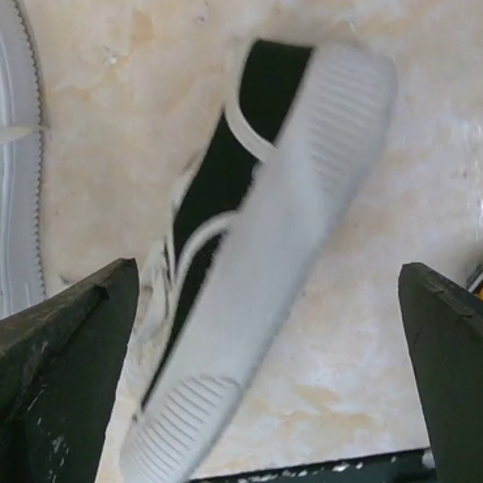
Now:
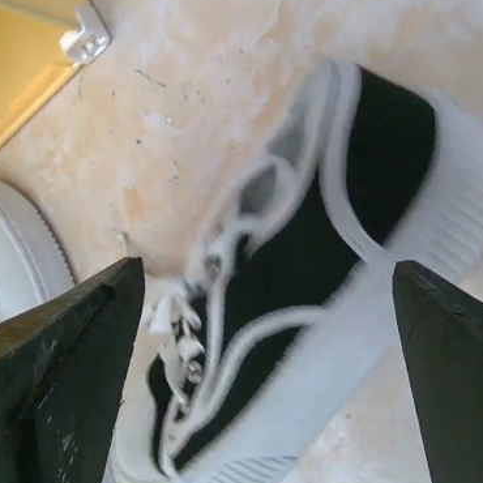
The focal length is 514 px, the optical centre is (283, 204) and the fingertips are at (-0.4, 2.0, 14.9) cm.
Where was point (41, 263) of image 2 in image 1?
[10, 54]
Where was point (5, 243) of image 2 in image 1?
out of view
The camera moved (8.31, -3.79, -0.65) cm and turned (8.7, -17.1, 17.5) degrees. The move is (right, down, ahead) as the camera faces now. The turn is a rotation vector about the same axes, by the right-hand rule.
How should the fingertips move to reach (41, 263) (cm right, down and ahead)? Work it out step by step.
Same point in image 1: (10, 54)
Lens distortion: small
Corrected for the turn = (10, 54) rotated by (-8.7, 17.1, -17.5) degrees = (170, 202)
Parallax in x = 170 − 41 = 129 px
Pixels from centre = 170 − 283 = -113 px
Depth = (focal length × move right − pixels from centre × move ahead) ÷ parallax = (514 × 8.31 − (-113) × (-0.65)) ÷ 129 = (4271.34 − 73.45) ÷ 129 = 4197.89 ÷ 129 = 32.5 cm
Right of the camera ≈ -15.5 cm
Down from the camera ≈ 3.8 cm
Offset = (right, down, depth) − fingertips = (-15.5, 3.8, 32.5) − (-0.4, 2.0, 14.9) = (-15.1, 1.8, 17.6) cm
Between the fingers? no
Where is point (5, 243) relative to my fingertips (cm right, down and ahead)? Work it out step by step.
Same point in image 1: out of view, so can't triangulate
Depth ≈ 31.7 cm
Right of the camera ≈ -17.3 cm
Down from the camera ≈ 2.5 cm
Offset = (right, down, depth) − fingertips = (-17.3, 2.5, 31.7) − (-0.4, 2.0, 14.9) = (-16.9, 0.5, 16.8) cm
Between the fingers? no
